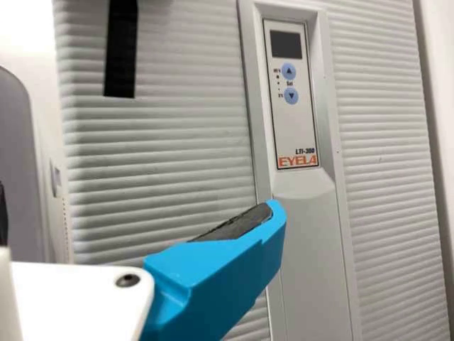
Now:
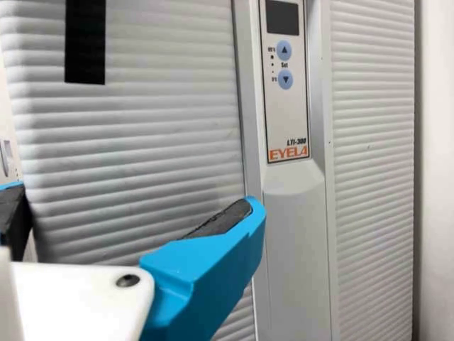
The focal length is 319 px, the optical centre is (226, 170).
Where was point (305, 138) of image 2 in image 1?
[313, 148]
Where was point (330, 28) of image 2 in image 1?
[331, 52]
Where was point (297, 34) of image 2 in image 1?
[300, 58]
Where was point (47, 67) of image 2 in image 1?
[90, 84]
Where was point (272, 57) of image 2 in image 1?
[277, 76]
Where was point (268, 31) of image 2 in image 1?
[273, 56]
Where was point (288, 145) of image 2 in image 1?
[296, 154]
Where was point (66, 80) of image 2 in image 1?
[104, 94]
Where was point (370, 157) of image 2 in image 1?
[382, 167]
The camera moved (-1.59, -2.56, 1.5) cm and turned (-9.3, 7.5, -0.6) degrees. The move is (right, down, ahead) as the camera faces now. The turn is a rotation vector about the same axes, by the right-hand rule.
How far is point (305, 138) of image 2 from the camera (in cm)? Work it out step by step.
In image 1: (313, 148)
Lens distortion: small
Without the rotation = (313, 148) rotated by (9.3, -7.5, 0.6) degrees = (271, 97)
Disparity in y = 97 - 138 = -41 px
Pixels from centre = 97 - 170 = -73 px
Depth = (focal length * move down - pixels from centre * move ahead) / disparity = (319 * (-2.56) - (-73) * 1.5) / (-41) = (-816.64 - (-109.5)) / (-41) = -707.14 / (-41) = 17.2 cm
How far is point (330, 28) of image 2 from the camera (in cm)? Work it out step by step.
In image 1: (331, 52)
Lens distortion: small
Without the rotation = (331, 52) rotated by (9.3, -7.5, 0.6) degrees = (294, -5)
Disparity in x = 294 - 330 = -36 px
Pixels from centre = 294 - 226 = 68 px
Depth = (focal length * move right - pixels from centre * move ahead) / disparity = (319 * (-1.59) - 68 * 1.5) / (-36) = (-507.21 - 102) / (-36) = -609.21 / (-36) = 16.9 cm
